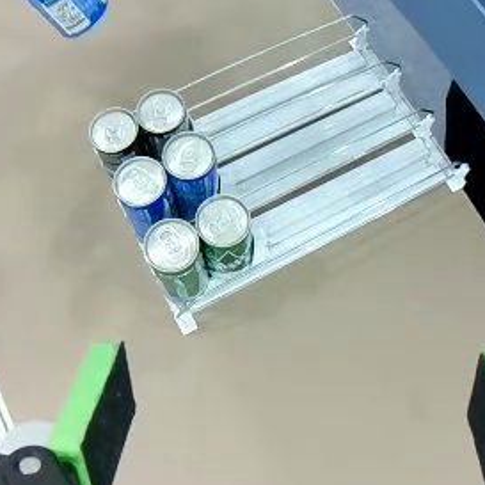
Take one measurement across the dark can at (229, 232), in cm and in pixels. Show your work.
Actual size ~ 4.6 cm
Edge pixels: (201, 238), (250, 229)
Size in pixels = sqrt((250 - 201)**2 + (238 - 229)**2) = 50 px
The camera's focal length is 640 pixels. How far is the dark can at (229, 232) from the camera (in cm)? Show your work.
Depth = focal length * actual size / size in pixels = 640 * 4.6 / 50 = 58.9 cm
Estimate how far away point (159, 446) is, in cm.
63.7
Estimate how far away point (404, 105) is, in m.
0.80
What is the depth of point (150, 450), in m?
0.64
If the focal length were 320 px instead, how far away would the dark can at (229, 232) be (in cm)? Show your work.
Depth = focal length * actual size / size in pixels = 320 * 4.6 / 50 = 29.4 cm
